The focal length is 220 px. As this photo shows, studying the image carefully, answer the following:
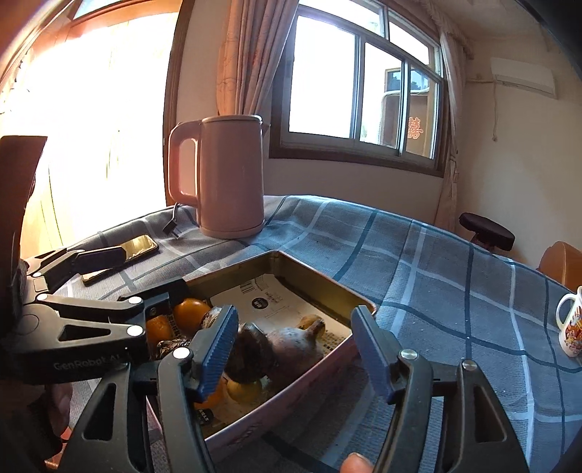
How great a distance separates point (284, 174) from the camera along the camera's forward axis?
3.847 feet

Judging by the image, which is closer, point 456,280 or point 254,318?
point 254,318

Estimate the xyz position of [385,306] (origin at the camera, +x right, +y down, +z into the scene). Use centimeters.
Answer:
(11.5, 7.0, 25.7)

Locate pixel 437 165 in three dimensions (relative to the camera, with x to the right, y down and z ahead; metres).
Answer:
(1.437, -0.846, 1.771)

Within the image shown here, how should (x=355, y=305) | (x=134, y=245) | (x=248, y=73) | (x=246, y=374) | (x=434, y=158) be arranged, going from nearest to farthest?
1. (x=246, y=374)
2. (x=355, y=305)
3. (x=134, y=245)
4. (x=248, y=73)
5. (x=434, y=158)

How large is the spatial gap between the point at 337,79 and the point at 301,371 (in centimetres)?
155.8

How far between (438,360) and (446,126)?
7.687 feet

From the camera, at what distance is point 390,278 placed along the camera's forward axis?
0.990 feet

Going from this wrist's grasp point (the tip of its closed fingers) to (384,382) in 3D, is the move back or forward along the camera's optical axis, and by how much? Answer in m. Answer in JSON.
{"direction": "back", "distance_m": 0.063}

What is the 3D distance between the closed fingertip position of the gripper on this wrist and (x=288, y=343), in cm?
3.4

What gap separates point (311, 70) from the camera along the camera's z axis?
101.5cm

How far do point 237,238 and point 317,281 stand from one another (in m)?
0.217

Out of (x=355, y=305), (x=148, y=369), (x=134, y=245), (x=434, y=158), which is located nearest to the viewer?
(x=148, y=369)

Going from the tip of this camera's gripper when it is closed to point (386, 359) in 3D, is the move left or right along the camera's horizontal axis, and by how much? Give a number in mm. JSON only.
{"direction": "right", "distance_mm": 34}

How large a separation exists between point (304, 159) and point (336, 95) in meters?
0.528

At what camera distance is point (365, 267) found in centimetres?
33.1

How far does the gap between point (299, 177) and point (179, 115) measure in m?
0.732

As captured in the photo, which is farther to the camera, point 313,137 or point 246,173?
point 313,137

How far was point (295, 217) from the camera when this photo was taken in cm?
45.6

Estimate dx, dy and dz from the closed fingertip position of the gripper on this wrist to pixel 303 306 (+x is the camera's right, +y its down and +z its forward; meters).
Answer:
(0.010, 0.028, 0.123)

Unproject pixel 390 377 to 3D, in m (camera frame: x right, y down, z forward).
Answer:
(0.035, 0.045, 0.066)

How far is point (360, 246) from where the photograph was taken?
0.367m

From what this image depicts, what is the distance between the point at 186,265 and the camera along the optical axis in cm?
30.2

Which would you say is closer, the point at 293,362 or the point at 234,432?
the point at 234,432

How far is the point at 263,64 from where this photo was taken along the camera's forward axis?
742mm

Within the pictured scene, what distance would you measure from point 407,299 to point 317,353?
6.76 inches

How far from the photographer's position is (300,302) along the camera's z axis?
25.7cm
